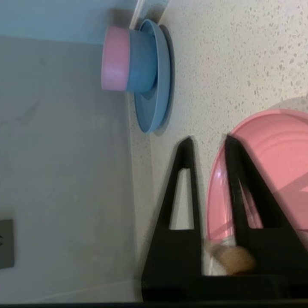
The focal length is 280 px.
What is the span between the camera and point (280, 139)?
0.625 feet

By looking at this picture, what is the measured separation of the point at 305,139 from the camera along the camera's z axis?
6.66 inches

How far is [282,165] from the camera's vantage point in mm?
193

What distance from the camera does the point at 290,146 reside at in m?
0.18

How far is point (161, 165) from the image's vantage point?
50.6cm

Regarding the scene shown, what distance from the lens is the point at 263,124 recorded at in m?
0.20

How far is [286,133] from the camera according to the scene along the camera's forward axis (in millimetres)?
182
